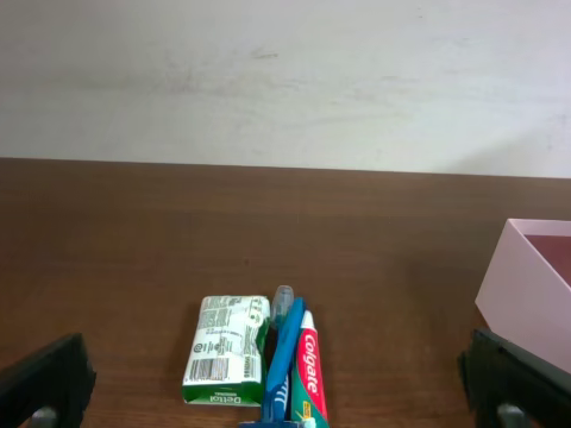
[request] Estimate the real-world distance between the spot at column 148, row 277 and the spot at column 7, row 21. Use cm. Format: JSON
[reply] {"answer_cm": 44.0}
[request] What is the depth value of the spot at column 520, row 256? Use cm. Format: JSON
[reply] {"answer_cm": 29.7}
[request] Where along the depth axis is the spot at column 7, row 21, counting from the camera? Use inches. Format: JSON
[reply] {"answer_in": 20.8}
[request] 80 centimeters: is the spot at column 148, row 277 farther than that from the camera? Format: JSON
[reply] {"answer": false}
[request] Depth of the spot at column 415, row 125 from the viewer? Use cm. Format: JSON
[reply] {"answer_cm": 59.2}
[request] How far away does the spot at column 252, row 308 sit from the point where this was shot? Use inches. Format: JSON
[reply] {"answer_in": 11.9}
